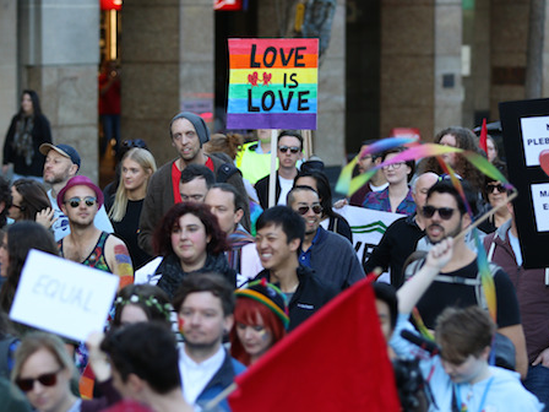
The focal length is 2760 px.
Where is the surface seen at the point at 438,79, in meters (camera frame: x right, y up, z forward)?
(2.70, 2.09, 45.52)

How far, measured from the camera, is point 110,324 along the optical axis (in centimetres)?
1319

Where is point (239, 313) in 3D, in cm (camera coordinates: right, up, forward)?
(-15, -45, 1167)

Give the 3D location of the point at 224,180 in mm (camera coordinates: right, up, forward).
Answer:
(-341, 173, 18922)

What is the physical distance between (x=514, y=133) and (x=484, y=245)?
119cm

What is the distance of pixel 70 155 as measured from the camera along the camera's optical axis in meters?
19.9

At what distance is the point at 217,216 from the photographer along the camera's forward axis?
1576 cm

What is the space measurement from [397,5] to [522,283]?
31.0 meters

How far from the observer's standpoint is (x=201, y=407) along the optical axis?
10.8 meters

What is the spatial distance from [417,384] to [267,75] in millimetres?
9636

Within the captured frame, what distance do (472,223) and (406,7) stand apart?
32437 millimetres

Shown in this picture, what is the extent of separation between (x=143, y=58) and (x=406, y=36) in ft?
26.7

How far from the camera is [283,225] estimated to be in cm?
1385

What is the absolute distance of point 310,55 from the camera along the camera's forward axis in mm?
20041

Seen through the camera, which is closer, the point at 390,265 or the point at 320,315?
the point at 320,315

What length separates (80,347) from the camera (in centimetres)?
1367

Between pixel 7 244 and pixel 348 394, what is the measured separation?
3.60 m

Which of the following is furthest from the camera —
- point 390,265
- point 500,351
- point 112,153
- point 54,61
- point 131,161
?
point 112,153

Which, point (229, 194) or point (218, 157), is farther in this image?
point (218, 157)

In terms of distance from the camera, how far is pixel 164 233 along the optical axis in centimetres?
1451

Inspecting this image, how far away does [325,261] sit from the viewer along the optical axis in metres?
15.3

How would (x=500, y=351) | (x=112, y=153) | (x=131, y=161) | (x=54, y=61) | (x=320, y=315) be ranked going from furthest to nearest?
(x=112, y=153) > (x=54, y=61) > (x=131, y=161) > (x=500, y=351) > (x=320, y=315)

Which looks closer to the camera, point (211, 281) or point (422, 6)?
point (211, 281)
